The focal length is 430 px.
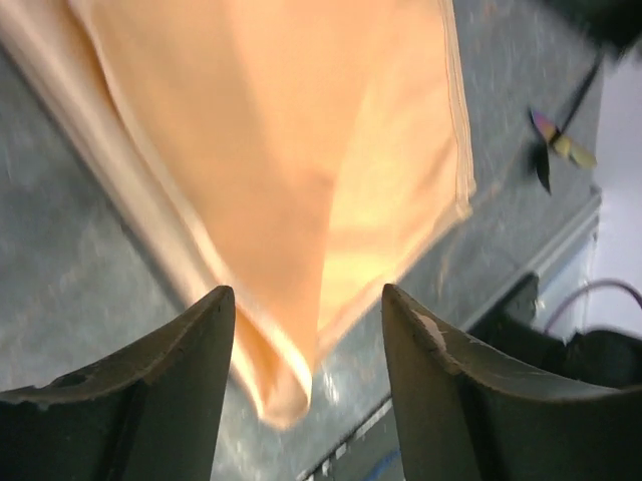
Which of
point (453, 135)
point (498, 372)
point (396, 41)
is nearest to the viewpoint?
point (498, 372)

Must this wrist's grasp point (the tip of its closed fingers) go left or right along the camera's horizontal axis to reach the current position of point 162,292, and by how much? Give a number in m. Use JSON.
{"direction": "left", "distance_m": 0.070}

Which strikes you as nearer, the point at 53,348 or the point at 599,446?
the point at 599,446

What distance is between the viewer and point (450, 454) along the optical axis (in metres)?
0.076

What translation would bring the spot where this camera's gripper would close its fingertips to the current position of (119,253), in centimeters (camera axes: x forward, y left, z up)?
(3.5, 8.1, 1.4)

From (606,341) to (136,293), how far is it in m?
0.387

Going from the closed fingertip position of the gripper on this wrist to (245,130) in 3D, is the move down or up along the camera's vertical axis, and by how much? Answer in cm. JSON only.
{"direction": "up", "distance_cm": 7.2}

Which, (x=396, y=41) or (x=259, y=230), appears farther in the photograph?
(x=396, y=41)

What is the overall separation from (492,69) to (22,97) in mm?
320

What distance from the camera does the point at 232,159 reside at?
20.8 cm

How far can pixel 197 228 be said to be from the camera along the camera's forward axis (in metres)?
0.201

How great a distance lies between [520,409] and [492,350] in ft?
0.139

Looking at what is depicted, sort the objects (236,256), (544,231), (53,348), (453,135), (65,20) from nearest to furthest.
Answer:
1. (65,20)
2. (53,348)
3. (236,256)
4. (453,135)
5. (544,231)

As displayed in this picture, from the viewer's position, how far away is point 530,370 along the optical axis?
0.264 feet

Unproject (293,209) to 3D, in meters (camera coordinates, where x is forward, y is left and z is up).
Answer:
(0.241, 0.015, 0.017)

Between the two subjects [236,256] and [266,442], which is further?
[266,442]

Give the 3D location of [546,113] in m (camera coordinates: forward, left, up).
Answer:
(0.428, -0.221, 0.125)

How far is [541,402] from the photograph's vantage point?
4.7 centimetres

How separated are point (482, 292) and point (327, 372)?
0.684ft

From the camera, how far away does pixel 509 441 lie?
0.054 meters

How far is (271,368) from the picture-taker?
0.231 metres

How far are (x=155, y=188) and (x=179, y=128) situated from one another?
1.11 inches

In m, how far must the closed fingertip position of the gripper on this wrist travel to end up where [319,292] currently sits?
0.118

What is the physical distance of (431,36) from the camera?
28.2cm

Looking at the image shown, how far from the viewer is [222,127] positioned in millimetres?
201

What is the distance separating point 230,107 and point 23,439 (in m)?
0.177

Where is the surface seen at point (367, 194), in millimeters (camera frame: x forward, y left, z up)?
(280, -30, 29)
